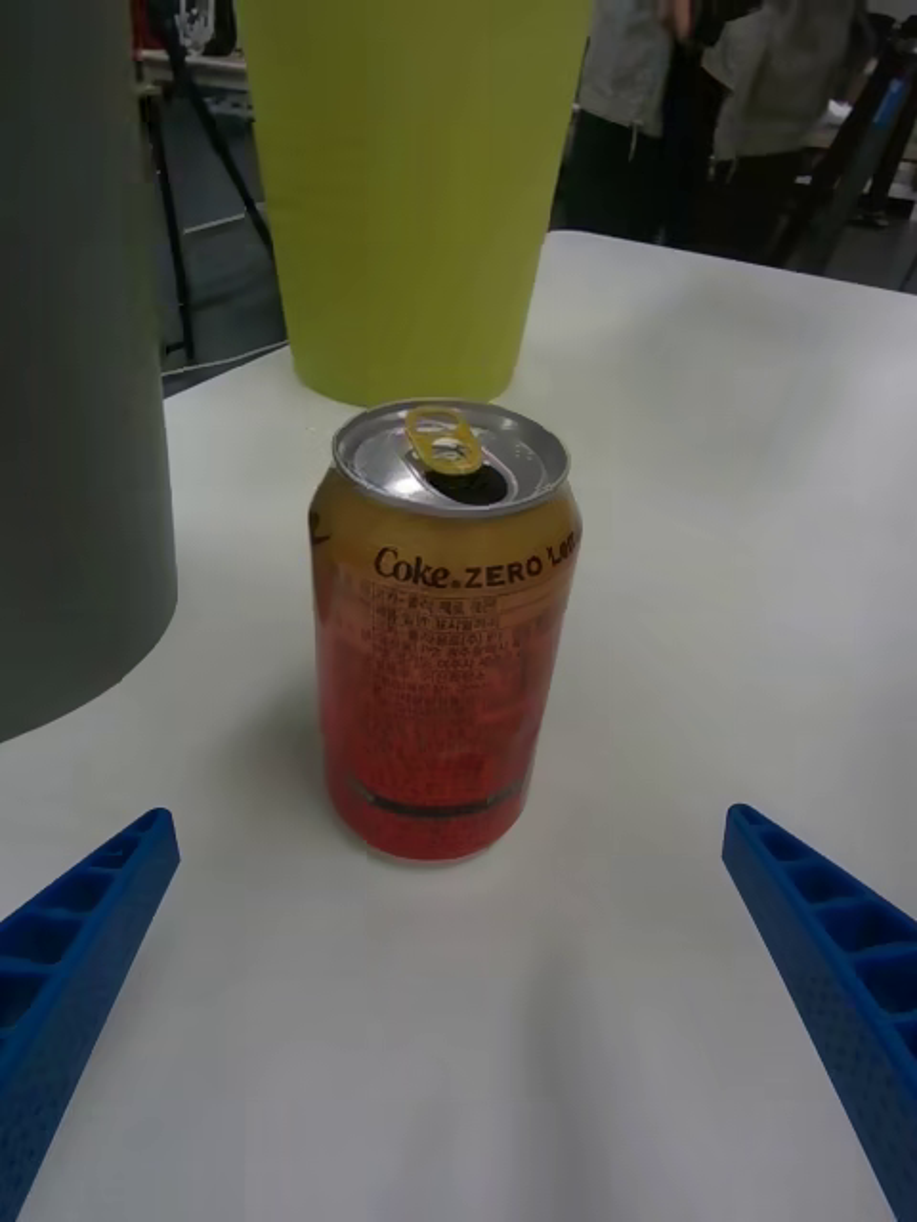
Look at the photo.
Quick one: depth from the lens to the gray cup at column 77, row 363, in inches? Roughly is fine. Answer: Approx. 8 inches.
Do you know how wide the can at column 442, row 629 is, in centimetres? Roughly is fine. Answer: Approx. 6 centimetres.
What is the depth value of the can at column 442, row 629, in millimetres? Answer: Approx. 168 millimetres.
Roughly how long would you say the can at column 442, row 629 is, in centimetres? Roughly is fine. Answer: Approx. 13 centimetres.
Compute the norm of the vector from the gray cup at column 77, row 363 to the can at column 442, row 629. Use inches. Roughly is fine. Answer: Approx. 5 inches.
